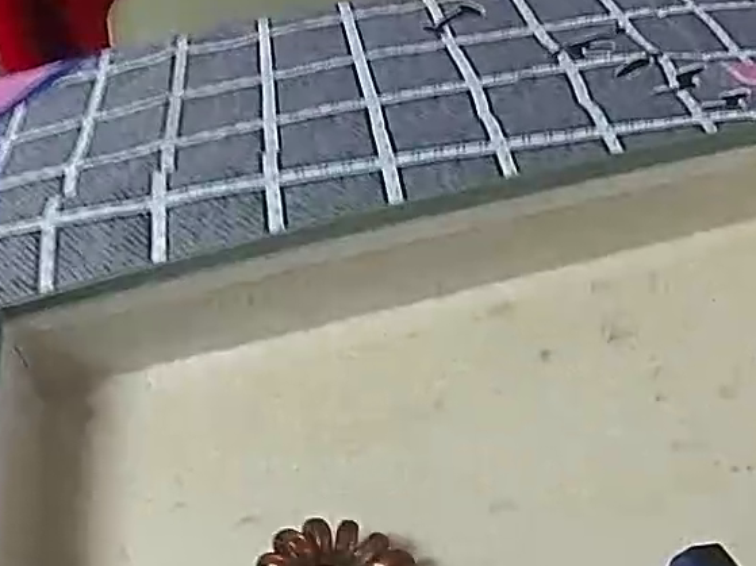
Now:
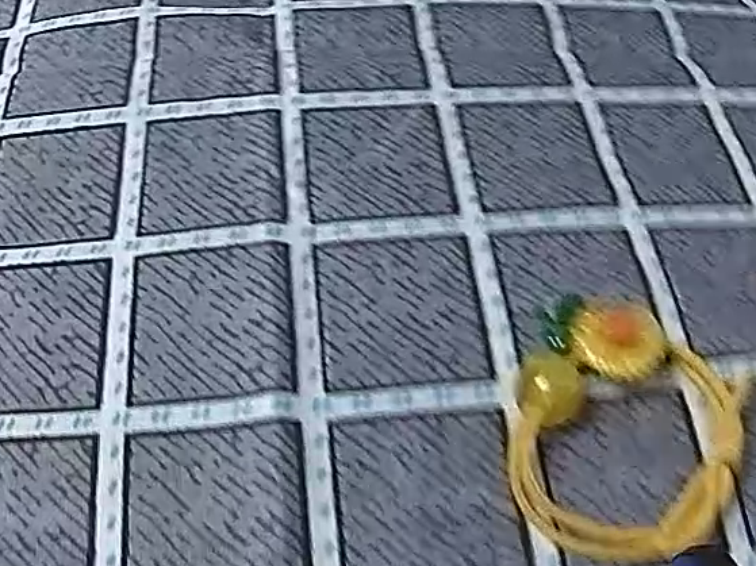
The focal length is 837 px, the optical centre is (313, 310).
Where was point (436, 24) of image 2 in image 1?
out of view
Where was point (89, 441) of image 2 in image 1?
out of view
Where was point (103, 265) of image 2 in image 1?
out of view
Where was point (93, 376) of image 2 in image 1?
out of view
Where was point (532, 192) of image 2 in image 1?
out of view
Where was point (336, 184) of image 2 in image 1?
out of view
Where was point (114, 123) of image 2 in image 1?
out of view
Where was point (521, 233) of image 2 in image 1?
out of view
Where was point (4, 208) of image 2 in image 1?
out of view
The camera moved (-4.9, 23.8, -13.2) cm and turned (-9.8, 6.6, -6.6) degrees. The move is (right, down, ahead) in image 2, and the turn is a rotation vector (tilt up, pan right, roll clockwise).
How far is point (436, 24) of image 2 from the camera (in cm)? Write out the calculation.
In image 1: out of view, so can't triangulate
Depth ≈ 22.0 cm
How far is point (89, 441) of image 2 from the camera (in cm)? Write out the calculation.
In image 1: out of view, so can't triangulate
Depth ≈ 15.0 cm
